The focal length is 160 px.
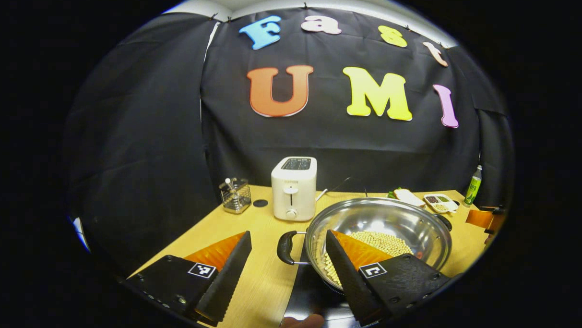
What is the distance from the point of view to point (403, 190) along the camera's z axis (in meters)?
0.48

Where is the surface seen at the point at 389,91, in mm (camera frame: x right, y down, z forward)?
(476, -405, 551)

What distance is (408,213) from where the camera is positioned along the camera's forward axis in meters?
0.26

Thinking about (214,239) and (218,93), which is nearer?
(214,239)

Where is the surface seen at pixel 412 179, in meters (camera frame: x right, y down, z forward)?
(0.619, 0.083, 0.595)

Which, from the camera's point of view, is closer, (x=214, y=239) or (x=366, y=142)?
(x=214, y=239)

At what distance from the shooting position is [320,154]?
651mm

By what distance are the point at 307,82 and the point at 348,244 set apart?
2.279 ft

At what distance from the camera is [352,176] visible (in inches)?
25.58

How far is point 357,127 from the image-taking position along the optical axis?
2.014 ft

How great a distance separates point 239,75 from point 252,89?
0.13 m

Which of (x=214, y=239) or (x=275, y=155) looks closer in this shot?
(x=214, y=239)

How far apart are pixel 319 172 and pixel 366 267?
0.61 meters

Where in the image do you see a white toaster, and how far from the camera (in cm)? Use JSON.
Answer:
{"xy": [294, 187], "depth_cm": 37.1}

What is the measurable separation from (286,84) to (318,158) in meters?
0.41

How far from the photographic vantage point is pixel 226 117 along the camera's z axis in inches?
25.65

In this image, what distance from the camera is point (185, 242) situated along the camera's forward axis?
0.27m

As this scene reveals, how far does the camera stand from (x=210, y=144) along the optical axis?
0.68 metres
